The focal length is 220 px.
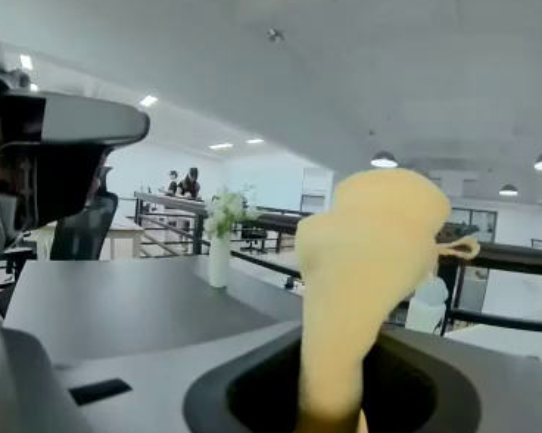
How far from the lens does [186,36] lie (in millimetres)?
2323

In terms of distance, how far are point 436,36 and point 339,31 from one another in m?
1.22

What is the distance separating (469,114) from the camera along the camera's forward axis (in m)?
2.60

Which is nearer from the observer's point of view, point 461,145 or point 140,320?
point 140,320

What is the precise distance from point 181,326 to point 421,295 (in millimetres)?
543

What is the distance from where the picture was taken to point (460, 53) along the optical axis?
5.707 feet

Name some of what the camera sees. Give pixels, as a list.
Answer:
- yellow-orange cloth (357, 264)

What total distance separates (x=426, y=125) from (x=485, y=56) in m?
1.94

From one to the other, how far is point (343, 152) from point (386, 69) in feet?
7.04

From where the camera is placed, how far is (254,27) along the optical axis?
2533 millimetres

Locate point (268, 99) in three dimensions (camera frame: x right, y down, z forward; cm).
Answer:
(-10.0, -175.5, 321.1)

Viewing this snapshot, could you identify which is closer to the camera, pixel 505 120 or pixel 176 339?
pixel 176 339

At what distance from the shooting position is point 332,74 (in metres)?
3.09

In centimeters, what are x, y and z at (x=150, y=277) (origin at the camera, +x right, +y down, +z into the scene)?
(-42.4, 20.7, 77.1)

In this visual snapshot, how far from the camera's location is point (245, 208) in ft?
2.32

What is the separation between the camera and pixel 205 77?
267.2cm

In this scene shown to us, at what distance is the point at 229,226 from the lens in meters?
0.69
